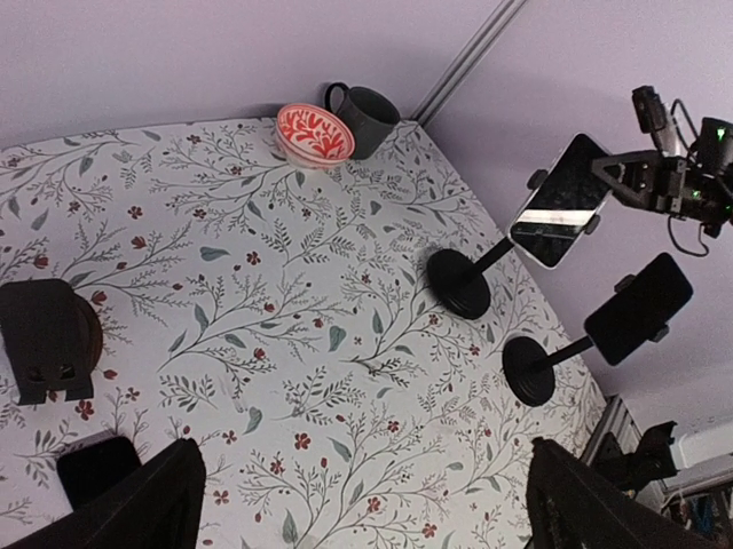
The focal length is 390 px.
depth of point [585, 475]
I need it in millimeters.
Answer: 69 millimeters.
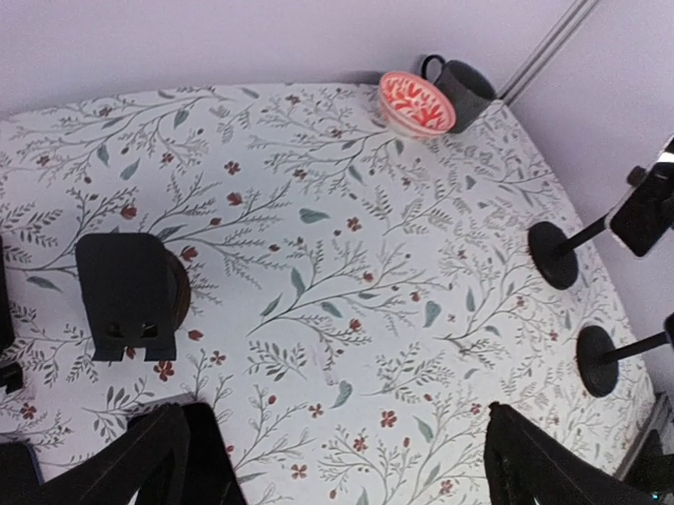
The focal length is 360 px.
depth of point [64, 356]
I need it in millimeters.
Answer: 226 millimeters.
